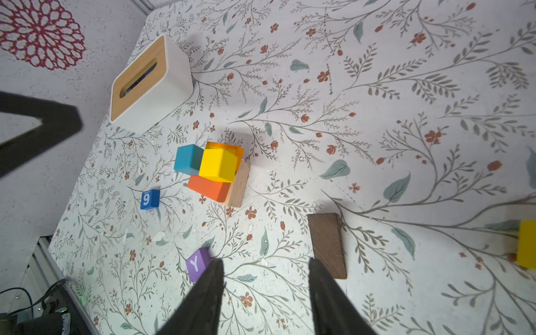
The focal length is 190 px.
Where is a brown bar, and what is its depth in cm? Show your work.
Pixel: (327, 246)
Edges: (313, 248), (343, 245)
Apparent size = sqrt((343 - 313)^2 + (248 - 245)^2) = 30 px
True size ≈ 3.0 cm
Depth = focal length * true size / apparent size = 190 * 3.0 / 30 = 19.0 cm
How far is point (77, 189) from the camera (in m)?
0.505
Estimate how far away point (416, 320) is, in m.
0.159
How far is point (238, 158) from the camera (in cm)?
24.1
